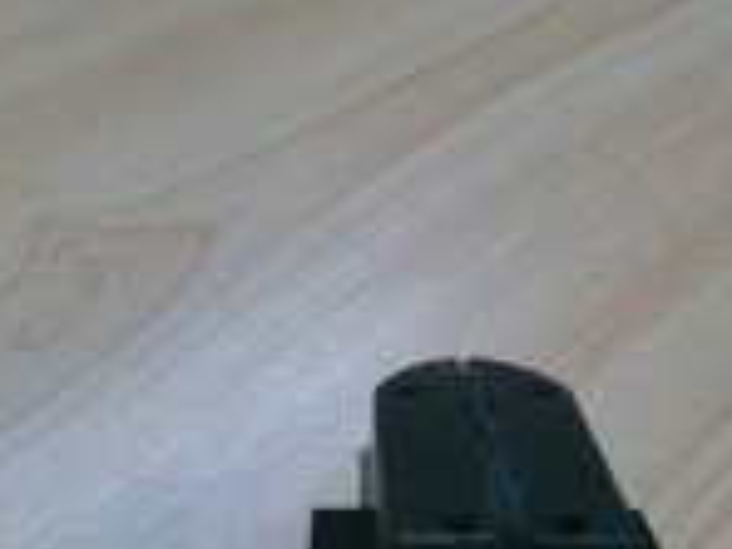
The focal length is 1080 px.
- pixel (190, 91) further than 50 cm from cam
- Nope
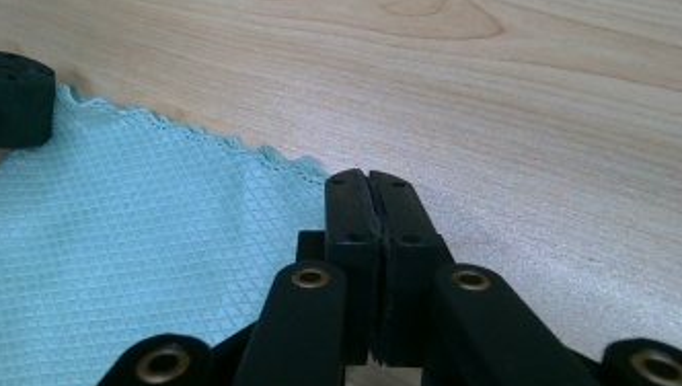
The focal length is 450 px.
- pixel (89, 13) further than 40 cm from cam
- Nope
